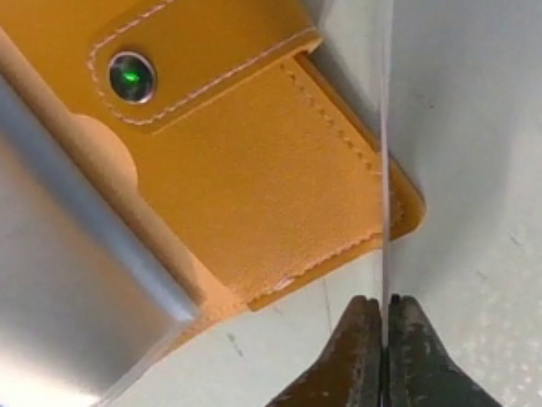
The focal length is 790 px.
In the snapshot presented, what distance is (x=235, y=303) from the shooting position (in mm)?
195

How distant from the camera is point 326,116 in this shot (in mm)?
159

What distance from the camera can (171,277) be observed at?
7.89 inches

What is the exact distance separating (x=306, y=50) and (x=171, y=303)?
0.08 metres

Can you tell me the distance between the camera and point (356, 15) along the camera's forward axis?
5.89 inches

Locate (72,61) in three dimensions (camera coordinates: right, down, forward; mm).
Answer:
(-42, -31, 180)

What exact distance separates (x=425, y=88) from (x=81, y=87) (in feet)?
0.26

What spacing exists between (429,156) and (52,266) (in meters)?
0.09

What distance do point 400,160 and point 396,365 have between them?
65 millimetres

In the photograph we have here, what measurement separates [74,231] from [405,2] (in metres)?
0.10

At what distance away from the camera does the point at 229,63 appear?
0.477 ft

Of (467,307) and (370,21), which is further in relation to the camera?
(467,307)

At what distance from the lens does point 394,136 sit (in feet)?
0.52

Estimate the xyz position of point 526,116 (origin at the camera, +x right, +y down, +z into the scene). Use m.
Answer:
(0.048, -0.016, 0.143)

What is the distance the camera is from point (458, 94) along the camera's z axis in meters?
0.15

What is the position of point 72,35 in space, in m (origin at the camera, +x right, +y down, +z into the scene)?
(-0.041, -0.036, 0.176)

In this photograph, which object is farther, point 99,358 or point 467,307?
point 99,358

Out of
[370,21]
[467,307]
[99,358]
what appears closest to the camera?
[370,21]

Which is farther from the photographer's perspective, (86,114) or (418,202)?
(86,114)

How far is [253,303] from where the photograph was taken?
0.635ft

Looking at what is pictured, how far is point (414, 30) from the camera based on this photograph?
145 millimetres

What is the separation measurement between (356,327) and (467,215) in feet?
0.16

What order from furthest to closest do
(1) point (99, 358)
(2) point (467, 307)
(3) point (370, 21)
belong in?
(1) point (99, 358), (2) point (467, 307), (3) point (370, 21)
